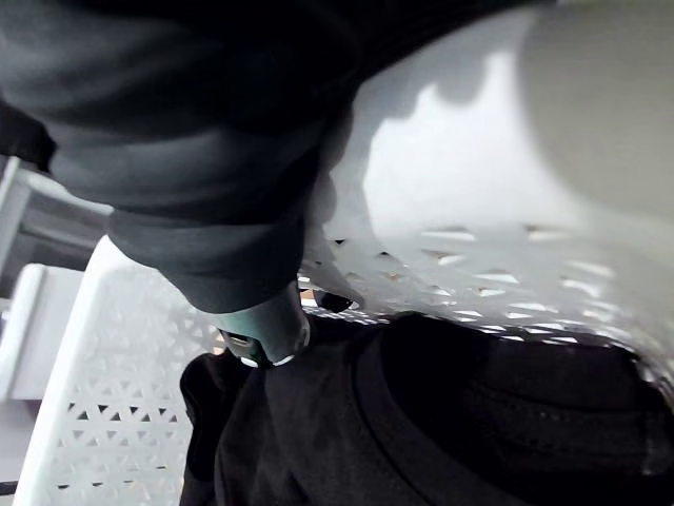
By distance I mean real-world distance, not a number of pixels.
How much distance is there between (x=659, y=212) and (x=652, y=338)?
4.6 cm

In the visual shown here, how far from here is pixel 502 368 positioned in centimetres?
10.7

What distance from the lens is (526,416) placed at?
0.10 m

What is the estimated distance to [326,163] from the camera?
0.221ft

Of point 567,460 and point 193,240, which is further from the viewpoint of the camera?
point 567,460

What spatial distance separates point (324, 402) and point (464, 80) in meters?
0.10

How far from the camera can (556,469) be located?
8.9 centimetres

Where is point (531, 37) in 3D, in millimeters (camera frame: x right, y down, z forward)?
(25, -28, 39)

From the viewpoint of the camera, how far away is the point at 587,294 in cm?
6.9

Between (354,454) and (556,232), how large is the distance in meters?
0.09

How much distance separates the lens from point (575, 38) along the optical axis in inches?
1.49

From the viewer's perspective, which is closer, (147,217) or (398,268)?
(147,217)

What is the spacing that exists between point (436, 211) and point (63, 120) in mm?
64

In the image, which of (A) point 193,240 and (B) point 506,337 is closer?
(A) point 193,240

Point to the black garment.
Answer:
[421, 423]

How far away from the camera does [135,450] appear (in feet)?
0.58

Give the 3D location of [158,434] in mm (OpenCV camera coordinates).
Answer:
(-100, 99, 185)

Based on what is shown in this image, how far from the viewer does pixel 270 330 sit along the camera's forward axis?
88 mm
